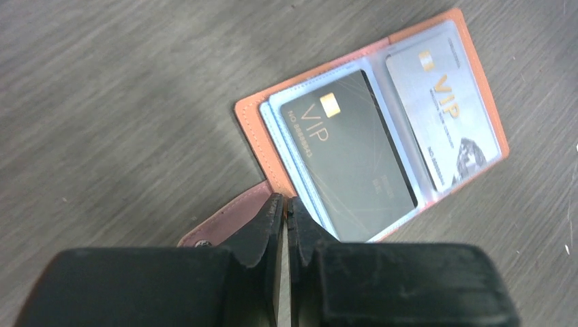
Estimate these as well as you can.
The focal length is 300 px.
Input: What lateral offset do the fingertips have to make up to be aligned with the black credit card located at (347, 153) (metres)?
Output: Right: 0.034 m
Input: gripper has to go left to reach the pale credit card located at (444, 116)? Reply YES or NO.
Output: NO
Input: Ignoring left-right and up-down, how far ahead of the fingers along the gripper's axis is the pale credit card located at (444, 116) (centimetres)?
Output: 5.3 cm
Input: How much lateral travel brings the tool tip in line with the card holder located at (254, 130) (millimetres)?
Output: Left: 15 mm
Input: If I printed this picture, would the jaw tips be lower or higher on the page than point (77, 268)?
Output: Higher
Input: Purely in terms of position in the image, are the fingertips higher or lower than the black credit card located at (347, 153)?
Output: Lower
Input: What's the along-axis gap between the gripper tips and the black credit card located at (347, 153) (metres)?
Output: 0.024 m
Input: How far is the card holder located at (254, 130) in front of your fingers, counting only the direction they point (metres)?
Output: 0.026 m
